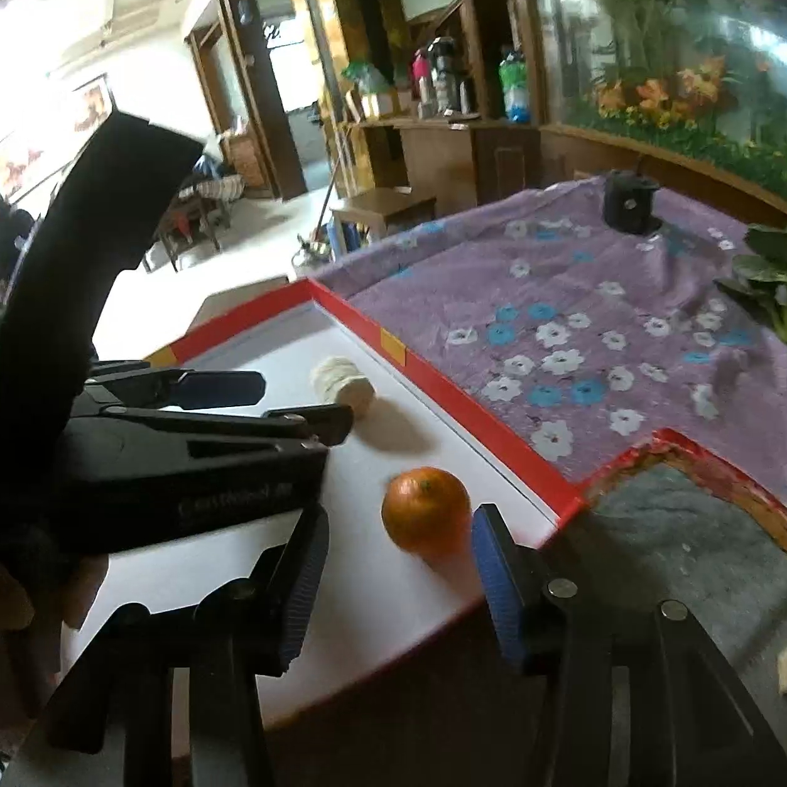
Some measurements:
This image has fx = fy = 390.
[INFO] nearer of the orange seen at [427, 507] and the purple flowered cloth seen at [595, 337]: orange
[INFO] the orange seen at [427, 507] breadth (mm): 32
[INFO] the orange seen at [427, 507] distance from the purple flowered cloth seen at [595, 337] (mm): 179
